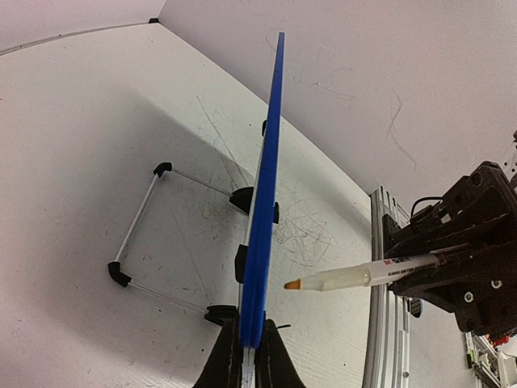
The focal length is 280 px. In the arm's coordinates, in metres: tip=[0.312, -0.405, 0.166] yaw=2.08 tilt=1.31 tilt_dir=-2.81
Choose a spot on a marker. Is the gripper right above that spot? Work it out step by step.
Marker: at (390, 270)
Spot straight below the gripper: (148, 366)
Gap right in the image ≈ 0.041 m
Gap up in the image ≈ 0.016 m
Image right, in the arm's axes = (cos(yaw), sin(yaw)) = (cos(2.08), sin(2.08)) = (-0.487, 0.873)
Image up, in the arm's axes = (-sin(yaw), cos(yaw)) = (-0.873, -0.487)
Move = gap right × image right + gap up × image up = 0.041 × (-0.487, 0.873) + 0.016 × (-0.873, -0.487) = (-0.034, 0.028) m
Goal = tip + move = (0.312, -0.405) + (-0.034, 0.028) = (0.278, -0.377) m
Distance to move = √((-0.034)² + 0.028²) = 0.044 m
Lined up (within 0.02 m)? 0.044 ≥ 0.02, so no
